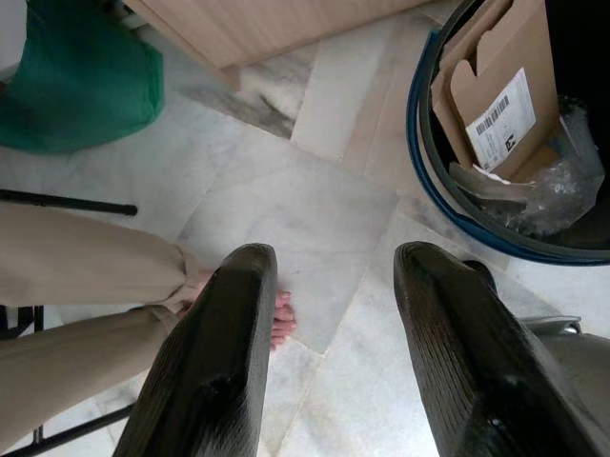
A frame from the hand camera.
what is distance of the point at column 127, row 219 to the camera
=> Around 33.0 inches
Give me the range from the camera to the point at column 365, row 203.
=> Around 26.0 inches
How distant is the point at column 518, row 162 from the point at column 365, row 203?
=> Around 9.4 inches
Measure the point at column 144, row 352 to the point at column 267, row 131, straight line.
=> Around 16.8 inches
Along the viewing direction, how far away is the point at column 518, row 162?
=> Around 20.5 inches
